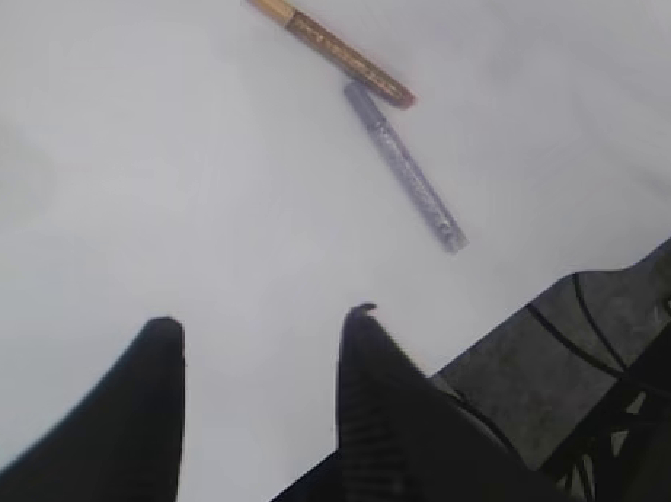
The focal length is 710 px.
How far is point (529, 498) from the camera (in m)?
0.07
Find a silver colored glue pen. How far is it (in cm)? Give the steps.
Pixel: (389, 144)
Edges: (349, 84), (460, 250)
Size in the image = √((460 - 349)² + (250 - 84)²) = 200 px
Real size ≈ 13.0 cm
Distance from the camera = focal length · real size / size in the image = 710 · 13.0 / 200 = 46.1 cm
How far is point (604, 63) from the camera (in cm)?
51.4
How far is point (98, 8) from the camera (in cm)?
43.4
